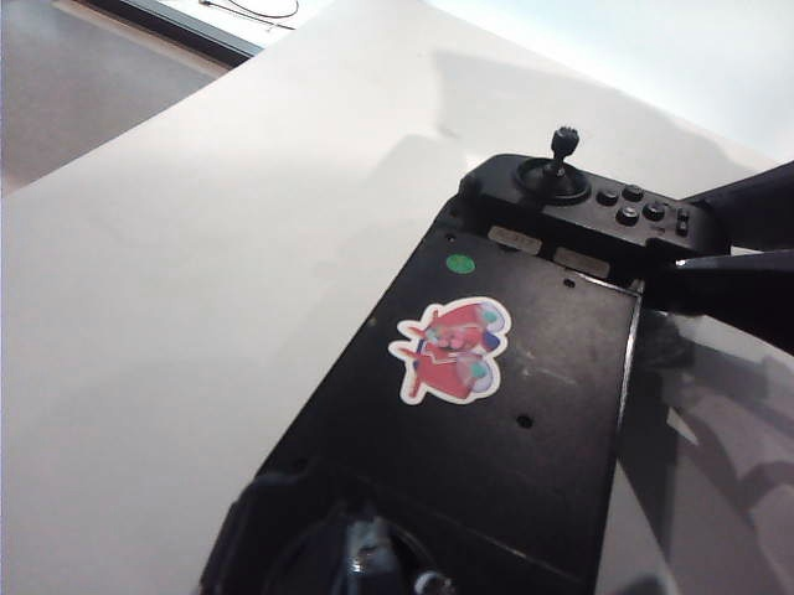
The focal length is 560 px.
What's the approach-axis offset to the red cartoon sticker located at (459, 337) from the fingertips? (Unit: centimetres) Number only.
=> 7.9
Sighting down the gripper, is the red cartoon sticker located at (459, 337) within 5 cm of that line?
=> Yep.
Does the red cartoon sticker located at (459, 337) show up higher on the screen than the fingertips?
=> Yep.
